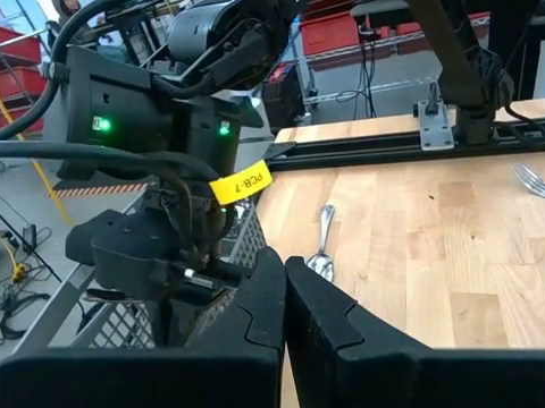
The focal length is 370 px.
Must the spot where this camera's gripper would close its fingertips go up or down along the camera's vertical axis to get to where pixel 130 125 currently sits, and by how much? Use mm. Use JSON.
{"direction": "up", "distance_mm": 67}

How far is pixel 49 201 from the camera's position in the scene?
279.3 centimetres

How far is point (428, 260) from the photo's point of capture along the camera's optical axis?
0.478 metres

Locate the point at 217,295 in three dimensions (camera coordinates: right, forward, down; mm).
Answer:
(-42, 274, 69)

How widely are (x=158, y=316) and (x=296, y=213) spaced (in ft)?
1.205

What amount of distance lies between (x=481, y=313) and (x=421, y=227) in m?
0.151

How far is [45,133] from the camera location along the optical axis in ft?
0.704

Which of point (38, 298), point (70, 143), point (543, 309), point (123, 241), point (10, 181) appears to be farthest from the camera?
point (10, 181)

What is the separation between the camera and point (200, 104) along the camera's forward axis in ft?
0.816

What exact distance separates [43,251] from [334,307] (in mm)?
2655

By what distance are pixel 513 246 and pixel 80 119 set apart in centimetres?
49.2

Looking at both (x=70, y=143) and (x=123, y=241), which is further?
(x=123, y=241)

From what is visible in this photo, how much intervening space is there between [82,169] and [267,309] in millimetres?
177

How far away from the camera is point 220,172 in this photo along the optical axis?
0.878 feet

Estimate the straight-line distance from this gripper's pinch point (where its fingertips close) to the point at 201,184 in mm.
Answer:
145

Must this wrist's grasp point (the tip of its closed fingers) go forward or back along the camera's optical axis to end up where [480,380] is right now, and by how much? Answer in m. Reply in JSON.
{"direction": "back", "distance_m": 0.073}

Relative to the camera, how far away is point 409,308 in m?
0.430

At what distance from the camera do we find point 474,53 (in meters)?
0.513

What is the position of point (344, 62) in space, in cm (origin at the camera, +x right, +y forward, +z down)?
(45.8, 237.8, -90.4)

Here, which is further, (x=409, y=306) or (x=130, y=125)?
(x=409, y=306)

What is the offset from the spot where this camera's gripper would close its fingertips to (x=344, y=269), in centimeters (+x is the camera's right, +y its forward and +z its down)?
(9.2, 39.3, 6.8)

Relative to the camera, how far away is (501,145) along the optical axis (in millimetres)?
600

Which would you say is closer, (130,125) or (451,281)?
(130,125)

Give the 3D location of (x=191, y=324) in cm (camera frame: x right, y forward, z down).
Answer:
(-6.6, 29.2, 9.7)

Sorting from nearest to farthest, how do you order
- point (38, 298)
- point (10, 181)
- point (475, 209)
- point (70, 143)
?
1. point (70, 143)
2. point (475, 209)
3. point (38, 298)
4. point (10, 181)

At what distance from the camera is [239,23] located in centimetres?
23.8

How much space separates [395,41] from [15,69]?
9.483ft
